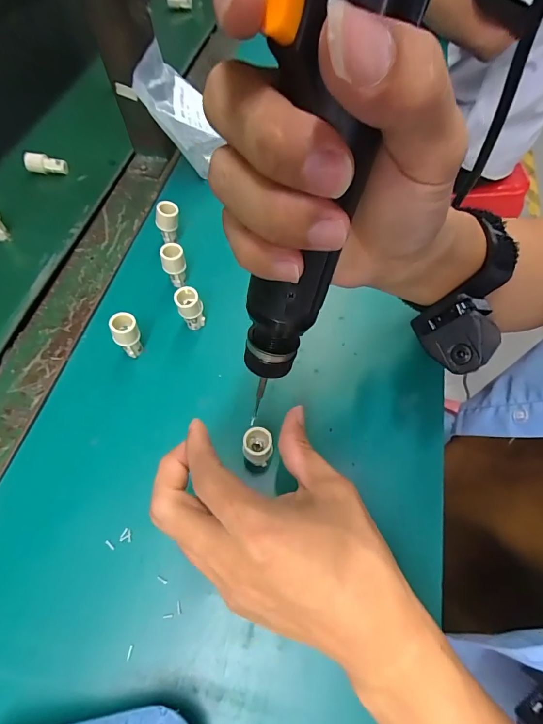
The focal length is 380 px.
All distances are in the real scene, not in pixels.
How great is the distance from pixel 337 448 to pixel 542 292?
0.604ft

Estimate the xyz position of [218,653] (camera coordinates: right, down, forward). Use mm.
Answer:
(-31, 174, 228)

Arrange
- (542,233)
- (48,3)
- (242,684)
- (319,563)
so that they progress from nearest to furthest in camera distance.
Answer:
(319,563) < (242,684) < (542,233) < (48,3)

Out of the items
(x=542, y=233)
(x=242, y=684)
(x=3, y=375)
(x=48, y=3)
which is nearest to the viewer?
(x=242, y=684)

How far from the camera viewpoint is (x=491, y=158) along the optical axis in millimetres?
732

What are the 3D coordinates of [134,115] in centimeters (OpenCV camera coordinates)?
(-14.3, -25.7, 39.8)

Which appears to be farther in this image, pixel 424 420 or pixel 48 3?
pixel 48 3

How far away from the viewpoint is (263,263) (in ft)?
0.438

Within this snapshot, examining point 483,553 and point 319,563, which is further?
point 483,553

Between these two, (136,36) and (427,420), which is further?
(136,36)

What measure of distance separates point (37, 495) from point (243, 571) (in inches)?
7.04

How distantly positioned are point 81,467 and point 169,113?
0.337 meters

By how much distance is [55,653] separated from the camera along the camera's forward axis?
0.734ft

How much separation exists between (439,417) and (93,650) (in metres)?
0.275

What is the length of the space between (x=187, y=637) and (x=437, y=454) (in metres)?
0.206

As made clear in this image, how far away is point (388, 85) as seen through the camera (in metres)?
0.089

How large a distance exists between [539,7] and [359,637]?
268mm

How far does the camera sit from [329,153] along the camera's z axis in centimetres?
10.6

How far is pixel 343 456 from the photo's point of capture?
28.7cm

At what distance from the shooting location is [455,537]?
319 millimetres

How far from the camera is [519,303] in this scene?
0.279 m

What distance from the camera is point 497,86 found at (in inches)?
24.99

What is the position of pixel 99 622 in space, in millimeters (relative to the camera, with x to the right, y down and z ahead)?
(-105, 158, 232)
